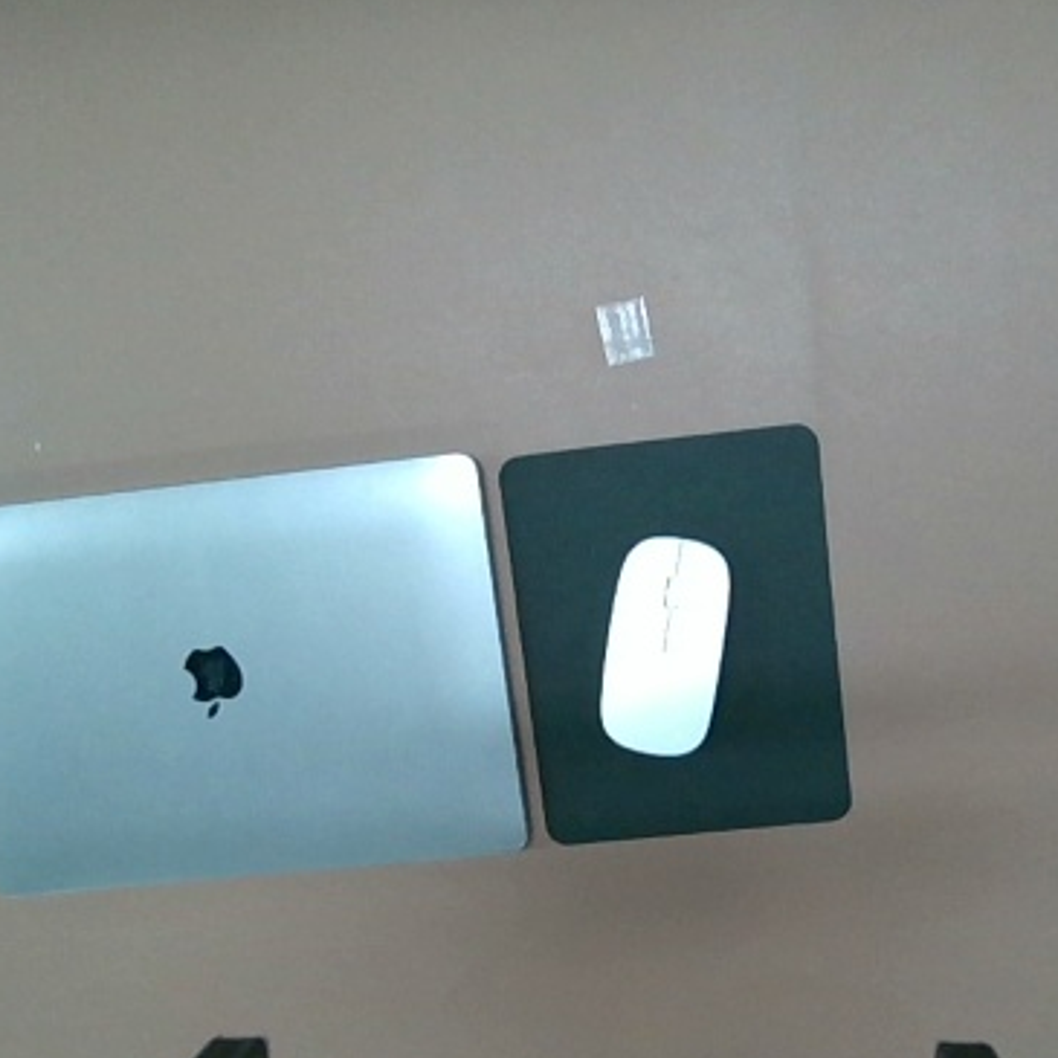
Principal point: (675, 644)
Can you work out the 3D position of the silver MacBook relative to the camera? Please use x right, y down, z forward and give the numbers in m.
(-0.230, 0.017, 0.591)
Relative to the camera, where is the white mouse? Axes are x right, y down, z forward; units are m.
(-0.007, 0.008, 0.581)
